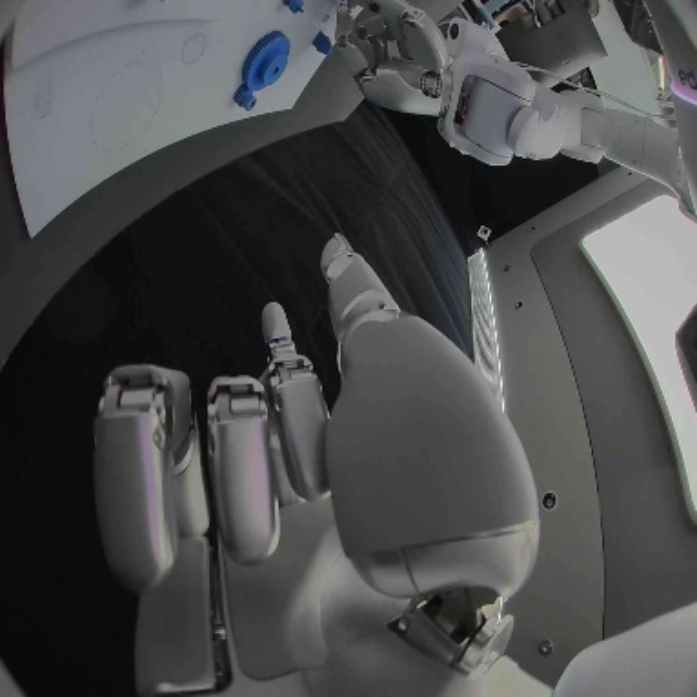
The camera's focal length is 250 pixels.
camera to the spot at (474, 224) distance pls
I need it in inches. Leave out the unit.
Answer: 102.8
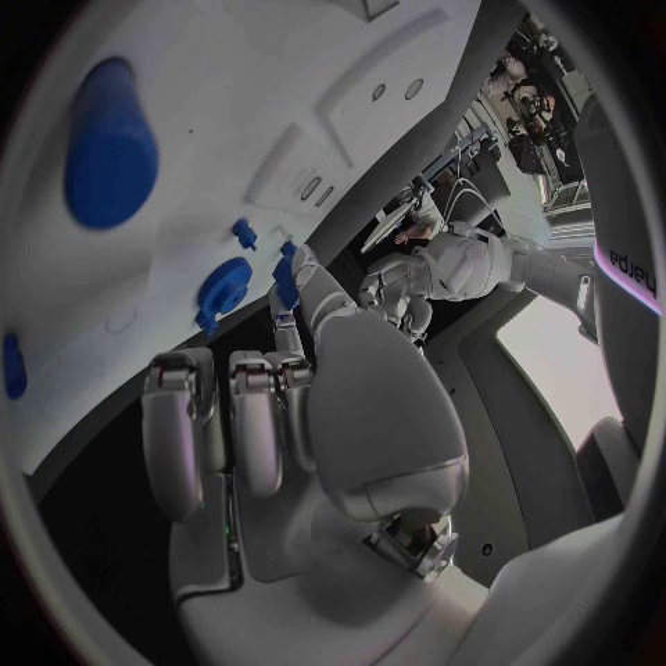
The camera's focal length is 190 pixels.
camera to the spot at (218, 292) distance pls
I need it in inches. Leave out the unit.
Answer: 6.1
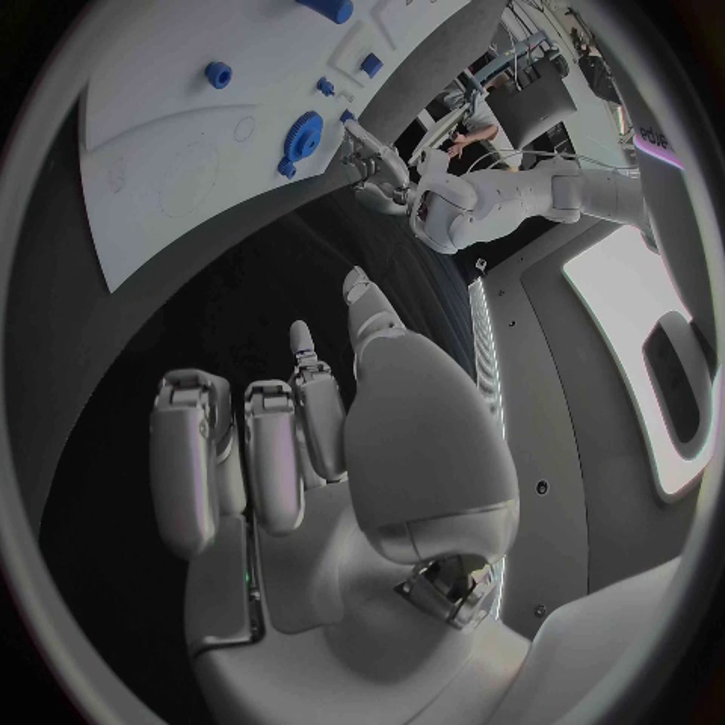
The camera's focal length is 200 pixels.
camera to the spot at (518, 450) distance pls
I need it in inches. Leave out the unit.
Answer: 47.5
